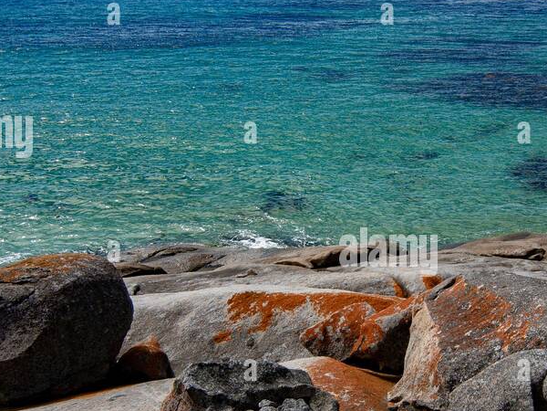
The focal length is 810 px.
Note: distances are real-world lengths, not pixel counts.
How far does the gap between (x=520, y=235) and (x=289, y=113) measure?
64.3 feet

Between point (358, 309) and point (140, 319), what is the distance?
14.0ft

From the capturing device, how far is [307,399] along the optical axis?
28.0 ft

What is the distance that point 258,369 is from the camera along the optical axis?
28.4 feet

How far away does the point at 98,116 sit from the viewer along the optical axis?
135 feet

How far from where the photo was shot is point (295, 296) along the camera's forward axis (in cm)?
1348

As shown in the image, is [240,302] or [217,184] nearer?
[240,302]

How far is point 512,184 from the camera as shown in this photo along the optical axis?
28.6 meters

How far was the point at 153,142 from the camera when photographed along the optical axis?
1420 inches

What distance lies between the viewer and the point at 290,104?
42.3 meters

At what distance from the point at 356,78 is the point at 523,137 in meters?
16.2

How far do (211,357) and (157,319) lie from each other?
1552mm

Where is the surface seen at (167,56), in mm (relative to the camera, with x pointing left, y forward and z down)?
(7213, 59942, -10265)

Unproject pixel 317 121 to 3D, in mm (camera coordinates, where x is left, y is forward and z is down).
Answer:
(-2092, 38449, -3839)

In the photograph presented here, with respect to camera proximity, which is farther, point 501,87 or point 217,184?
point 501,87

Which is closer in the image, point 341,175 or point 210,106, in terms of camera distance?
point 341,175

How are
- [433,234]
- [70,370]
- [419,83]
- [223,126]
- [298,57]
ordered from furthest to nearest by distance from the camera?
[298,57] > [419,83] > [223,126] > [433,234] > [70,370]

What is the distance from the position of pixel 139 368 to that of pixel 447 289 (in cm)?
495

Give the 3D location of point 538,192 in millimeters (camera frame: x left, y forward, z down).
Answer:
(-9187, 27646, -516)

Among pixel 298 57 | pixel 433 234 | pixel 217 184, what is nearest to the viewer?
pixel 433 234

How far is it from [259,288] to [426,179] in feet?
50.6

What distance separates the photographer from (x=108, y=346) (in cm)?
1222

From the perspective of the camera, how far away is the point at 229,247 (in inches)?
932
